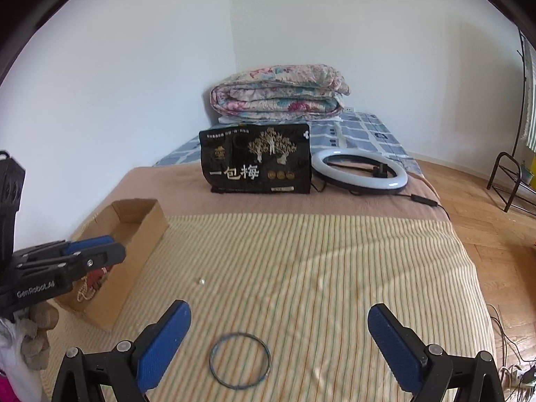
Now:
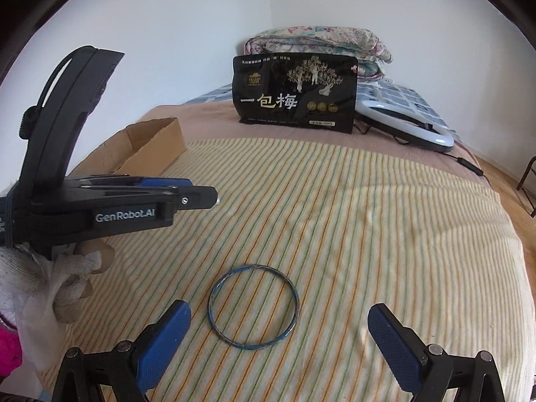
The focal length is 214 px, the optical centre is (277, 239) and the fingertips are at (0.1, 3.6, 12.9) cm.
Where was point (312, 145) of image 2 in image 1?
[273, 217]
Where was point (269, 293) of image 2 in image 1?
[249, 352]
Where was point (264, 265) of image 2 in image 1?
[244, 333]
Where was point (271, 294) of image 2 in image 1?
[251, 352]
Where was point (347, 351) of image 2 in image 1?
[307, 384]
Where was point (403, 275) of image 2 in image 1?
[346, 326]
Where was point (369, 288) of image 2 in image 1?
[320, 340]
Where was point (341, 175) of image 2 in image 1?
[298, 247]
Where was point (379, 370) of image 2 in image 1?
[331, 394]
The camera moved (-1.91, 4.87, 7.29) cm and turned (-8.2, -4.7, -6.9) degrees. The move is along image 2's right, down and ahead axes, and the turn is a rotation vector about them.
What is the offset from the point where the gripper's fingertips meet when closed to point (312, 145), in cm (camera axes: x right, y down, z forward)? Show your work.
In image 1: (273, 217)
Lens distortion: too large to triangulate
Depth ≈ 29.6 cm
Right of the camera ≈ 5.2 cm
Down from the camera ≈ -14.2 cm
Offset = (right, down, depth) - fingertips = (5.2, -14.2, 29.6) - (0.1, 3.6, 12.9) = (5.1, -17.8, 16.7) cm
Between the fingers? no
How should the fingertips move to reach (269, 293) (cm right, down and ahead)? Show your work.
In image 1: (249, 352)
Lens distortion: too large to triangulate
Depth ≈ 16.1 cm
Right of the camera = (x - centre x) · depth / focal length = (269 - 277) · 16.1 / 214 = -0.6 cm
Down from the camera = (y - centre y) · depth / focal length = (293 - 239) · 16.1 / 214 = 4.1 cm
Offset = (right, down, depth) - fingertips = (-0.6, 4.1, 16.1) - (0.1, 3.6, 12.9) = (-0.7, 0.5, 3.2) cm
Between the fingers? no
